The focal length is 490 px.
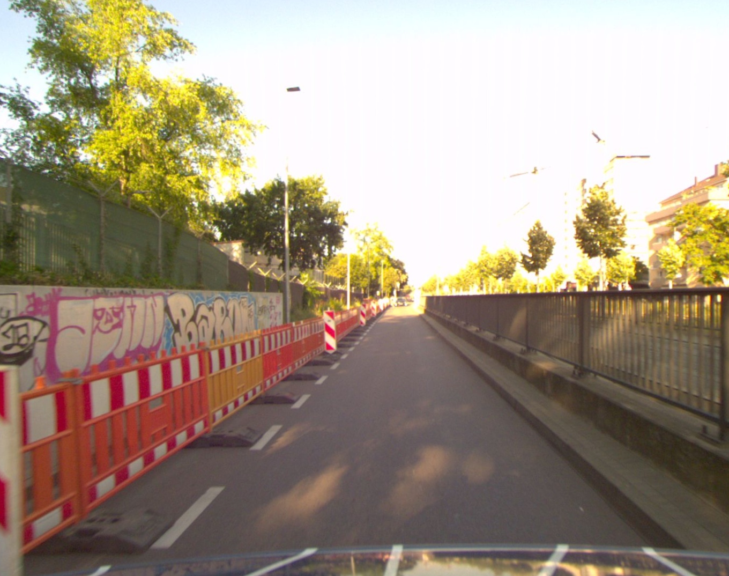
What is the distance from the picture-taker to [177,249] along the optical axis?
14235 millimetres

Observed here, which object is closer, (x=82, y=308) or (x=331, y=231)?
(x=82, y=308)

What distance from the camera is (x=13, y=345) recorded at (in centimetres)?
639

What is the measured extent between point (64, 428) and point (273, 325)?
49.8ft

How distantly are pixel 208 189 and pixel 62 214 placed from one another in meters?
30.3

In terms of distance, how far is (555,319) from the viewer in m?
6.39

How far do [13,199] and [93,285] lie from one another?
236 cm

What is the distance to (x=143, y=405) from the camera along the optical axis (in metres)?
4.25

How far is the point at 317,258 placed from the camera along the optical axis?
64.9 m

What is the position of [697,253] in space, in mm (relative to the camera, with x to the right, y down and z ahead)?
(46606, -4678, 64994)

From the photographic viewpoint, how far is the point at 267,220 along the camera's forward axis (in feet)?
183

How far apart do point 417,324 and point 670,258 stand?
26480mm

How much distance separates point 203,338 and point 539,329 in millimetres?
8201

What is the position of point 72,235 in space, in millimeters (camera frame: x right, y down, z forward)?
(-5675, -1012, 10068)

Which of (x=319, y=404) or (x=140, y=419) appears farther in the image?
(x=319, y=404)

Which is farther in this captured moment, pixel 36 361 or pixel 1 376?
pixel 36 361

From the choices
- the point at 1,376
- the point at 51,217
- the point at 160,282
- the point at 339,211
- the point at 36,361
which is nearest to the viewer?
the point at 1,376

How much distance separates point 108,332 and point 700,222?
6493 centimetres

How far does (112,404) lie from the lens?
12.7ft

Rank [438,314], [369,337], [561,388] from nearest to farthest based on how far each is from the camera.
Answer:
[561,388] < [369,337] < [438,314]

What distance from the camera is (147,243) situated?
1281 cm

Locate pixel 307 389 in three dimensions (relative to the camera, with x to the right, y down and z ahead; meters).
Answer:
(-1.05, 1.94, 9.38)

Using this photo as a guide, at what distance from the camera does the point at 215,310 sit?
12828mm
